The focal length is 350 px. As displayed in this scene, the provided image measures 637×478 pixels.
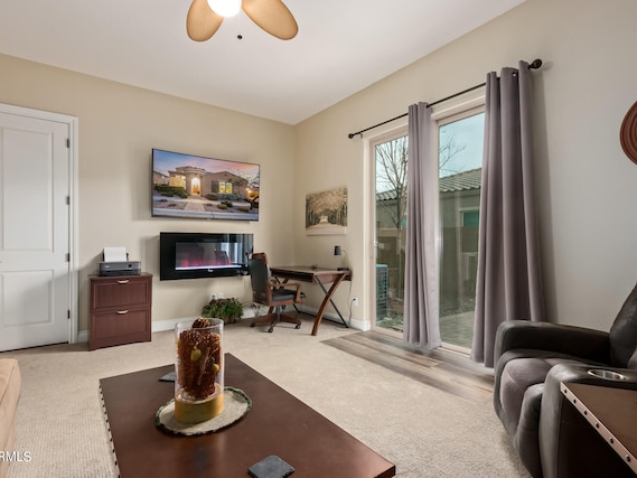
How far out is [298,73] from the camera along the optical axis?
381 centimetres

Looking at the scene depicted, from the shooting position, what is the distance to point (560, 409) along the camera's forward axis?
127 cm

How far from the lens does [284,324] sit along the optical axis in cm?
447

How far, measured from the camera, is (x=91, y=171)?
12.4 feet

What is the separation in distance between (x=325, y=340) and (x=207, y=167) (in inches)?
104

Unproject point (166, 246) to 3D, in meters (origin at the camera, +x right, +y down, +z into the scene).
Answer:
(-1.84, 0.10, 4.16)

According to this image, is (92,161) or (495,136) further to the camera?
(92,161)

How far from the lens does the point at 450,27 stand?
9.93 feet

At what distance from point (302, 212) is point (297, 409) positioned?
4.05m

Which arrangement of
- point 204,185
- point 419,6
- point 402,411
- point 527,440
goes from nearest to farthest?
point 527,440
point 402,411
point 419,6
point 204,185

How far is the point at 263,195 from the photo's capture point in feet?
16.7

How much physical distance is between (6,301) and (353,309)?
11.9ft

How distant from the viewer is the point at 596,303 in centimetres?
234

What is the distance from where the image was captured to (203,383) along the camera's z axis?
1212 millimetres

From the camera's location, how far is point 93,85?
3813 mm

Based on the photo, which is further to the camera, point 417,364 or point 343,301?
point 343,301

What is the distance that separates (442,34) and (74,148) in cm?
386

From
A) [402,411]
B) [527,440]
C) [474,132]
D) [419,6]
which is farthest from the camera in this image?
[474,132]

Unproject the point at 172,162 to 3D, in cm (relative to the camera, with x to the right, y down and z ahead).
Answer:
(-179, -93, 423)

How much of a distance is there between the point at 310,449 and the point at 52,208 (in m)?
3.82

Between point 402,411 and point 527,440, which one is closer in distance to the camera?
point 527,440

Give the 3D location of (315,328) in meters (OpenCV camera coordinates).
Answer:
(-0.04, 1.03, 3.99)

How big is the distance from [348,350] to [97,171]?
3.34m
